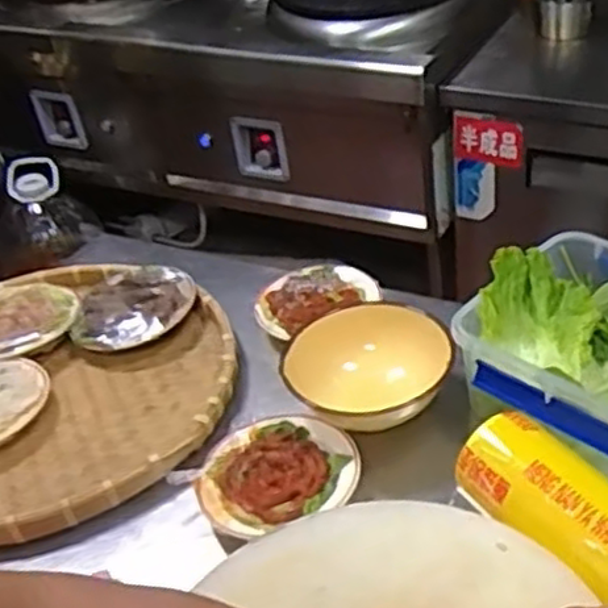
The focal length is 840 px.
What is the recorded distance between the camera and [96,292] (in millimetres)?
982

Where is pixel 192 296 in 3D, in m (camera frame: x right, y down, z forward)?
(-0.119, -0.010, 0.960)

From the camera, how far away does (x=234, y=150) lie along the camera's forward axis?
1583 mm

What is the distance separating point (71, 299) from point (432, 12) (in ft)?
2.837

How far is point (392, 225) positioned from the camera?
5.419ft

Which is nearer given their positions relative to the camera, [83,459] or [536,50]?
[83,459]

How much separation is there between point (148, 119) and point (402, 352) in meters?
0.887

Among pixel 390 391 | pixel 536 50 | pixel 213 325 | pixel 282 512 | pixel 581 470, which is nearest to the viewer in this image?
pixel 581 470

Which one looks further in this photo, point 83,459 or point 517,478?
point 83,459

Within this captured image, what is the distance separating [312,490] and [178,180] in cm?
100.7

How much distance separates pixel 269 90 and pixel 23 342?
0.729 meters

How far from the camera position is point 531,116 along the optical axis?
142.6 centimetres

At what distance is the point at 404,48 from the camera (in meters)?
1.499

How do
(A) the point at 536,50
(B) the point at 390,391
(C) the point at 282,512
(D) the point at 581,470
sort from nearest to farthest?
(D) the point at 581,470
(C) the point at 282,512
(B) the point at 390,391
(A) the point at 536,50

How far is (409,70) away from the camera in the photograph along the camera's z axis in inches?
53.81

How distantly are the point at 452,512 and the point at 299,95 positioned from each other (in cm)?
96.9

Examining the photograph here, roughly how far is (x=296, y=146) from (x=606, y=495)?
1059 millimetres

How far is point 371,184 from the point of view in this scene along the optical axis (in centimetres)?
159.8

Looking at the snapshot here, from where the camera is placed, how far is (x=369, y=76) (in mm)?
1396

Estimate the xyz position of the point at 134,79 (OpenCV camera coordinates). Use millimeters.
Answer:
(-284, -388, 1474)

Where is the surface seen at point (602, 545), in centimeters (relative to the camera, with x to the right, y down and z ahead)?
(22.8, 18.4, 62.5)

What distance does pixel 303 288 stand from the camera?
3.181ft

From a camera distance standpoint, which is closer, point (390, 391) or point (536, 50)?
point (390, 391)
